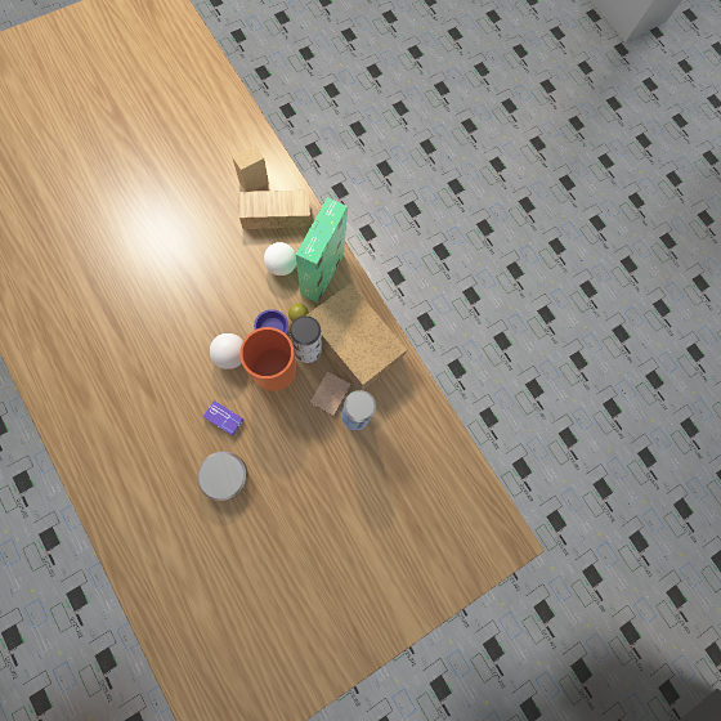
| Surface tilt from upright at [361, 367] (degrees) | 89 degrees |
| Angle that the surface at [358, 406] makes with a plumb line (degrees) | 90 degrees |
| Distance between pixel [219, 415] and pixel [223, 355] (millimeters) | 111 millimeters |
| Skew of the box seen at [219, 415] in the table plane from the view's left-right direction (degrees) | 32 degrees |
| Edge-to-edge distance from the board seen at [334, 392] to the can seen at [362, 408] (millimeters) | 10 millimeters |
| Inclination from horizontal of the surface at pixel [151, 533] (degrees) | 0 degrees |
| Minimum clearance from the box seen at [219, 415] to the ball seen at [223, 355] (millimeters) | 61 millimeters |
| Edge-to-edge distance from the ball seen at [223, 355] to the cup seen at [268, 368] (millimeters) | 9 millimeters |
